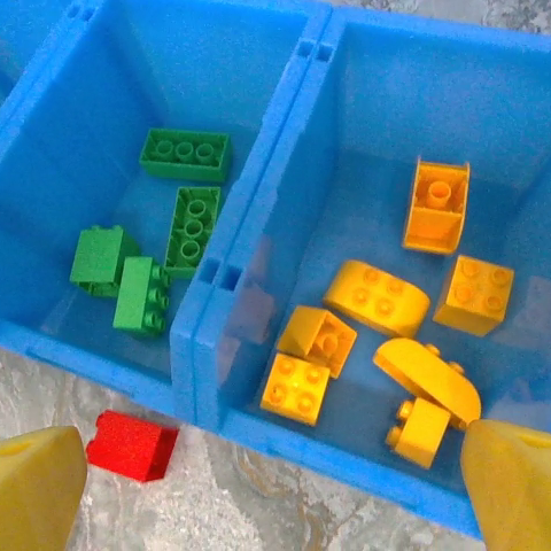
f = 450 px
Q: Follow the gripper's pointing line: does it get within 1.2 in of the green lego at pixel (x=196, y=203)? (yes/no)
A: no
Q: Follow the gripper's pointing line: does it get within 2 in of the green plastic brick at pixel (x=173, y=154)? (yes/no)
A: no
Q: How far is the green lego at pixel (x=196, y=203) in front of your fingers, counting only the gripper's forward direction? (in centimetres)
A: ~24.1 cm
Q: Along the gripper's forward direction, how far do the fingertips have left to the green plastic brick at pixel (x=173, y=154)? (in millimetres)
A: ~279 mm
